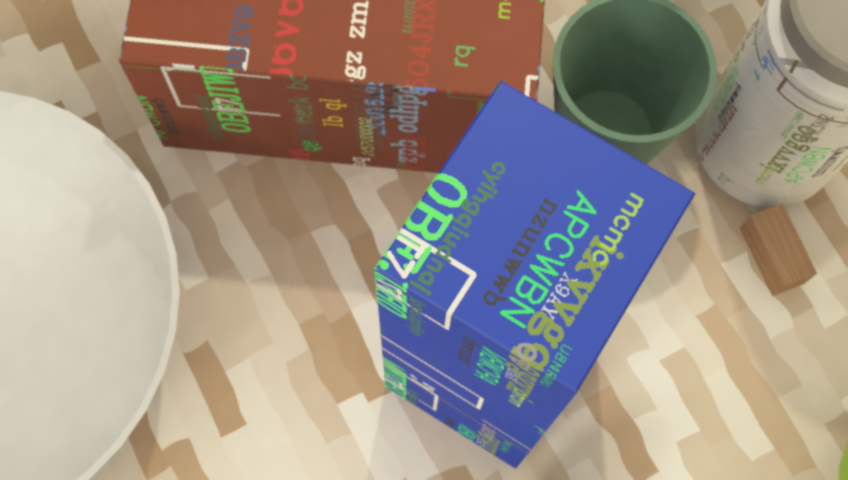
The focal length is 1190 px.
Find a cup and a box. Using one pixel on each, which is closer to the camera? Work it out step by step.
Cup: at (633, 73), depth: about 55.6 cm
Box: at (328, 74), depth: about 47.5 cm
Depths: 47.5 < 55.6
Closer: box
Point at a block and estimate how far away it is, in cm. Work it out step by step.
Position in the image: (777, 249)
Edge pixels: (759, 212), (795, 286)
Span in the image = sqrt((795 - 759)^2 + (286 - 212)^2) = 82 px
Physical span: about 3.7 cm
Distance from the camera = focal length * physical span / span in the image = 1190 * 3.7 / 82 = 53.7 cm
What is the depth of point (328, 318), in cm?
54.2
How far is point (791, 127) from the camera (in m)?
0.475
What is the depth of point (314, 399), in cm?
53.1
